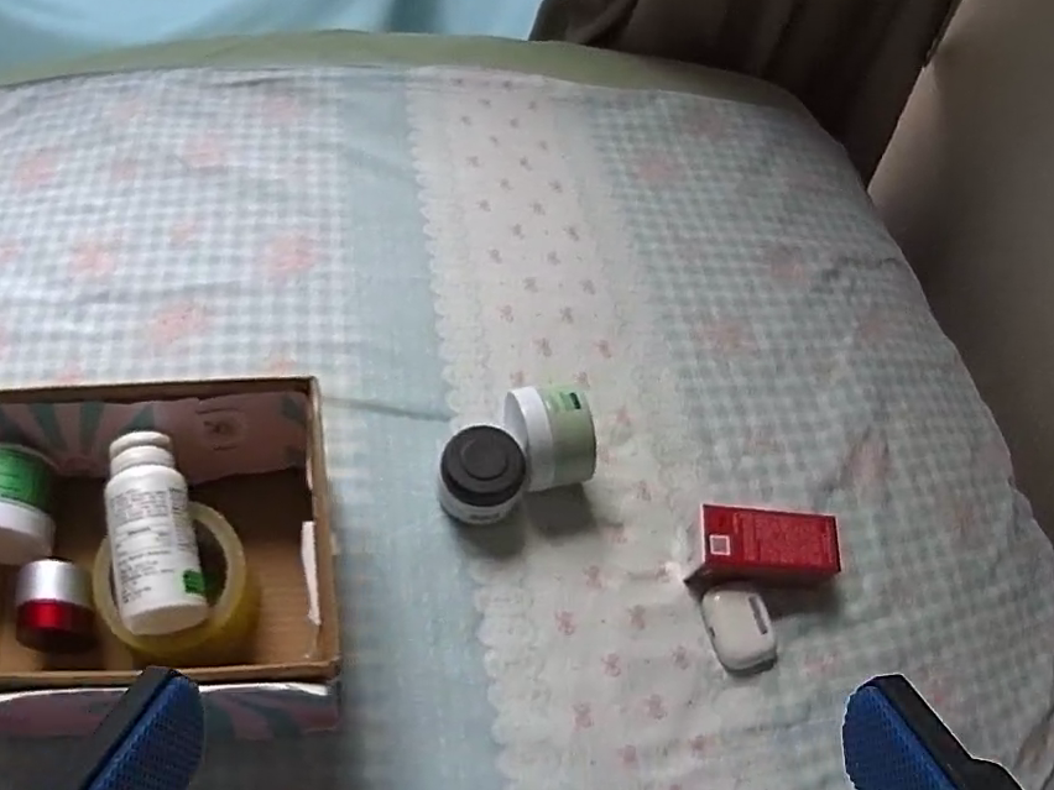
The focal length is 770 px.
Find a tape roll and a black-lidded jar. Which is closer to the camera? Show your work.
Tape roll: pixel (231, 600), depth ≈ 39.5 cm
Black-lidded jar: pixel (483, 472), depth ≈ 46.8 cm
Depths: 39.5 < 46.8
Closer: tape roll
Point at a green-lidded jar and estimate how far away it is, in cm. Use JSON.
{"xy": [0, 502], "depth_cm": 36.8}
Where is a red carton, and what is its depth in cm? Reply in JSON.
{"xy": [767, 543], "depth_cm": 48.3}
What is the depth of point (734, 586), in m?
0.494
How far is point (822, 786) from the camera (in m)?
0.438
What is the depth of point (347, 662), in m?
0.436
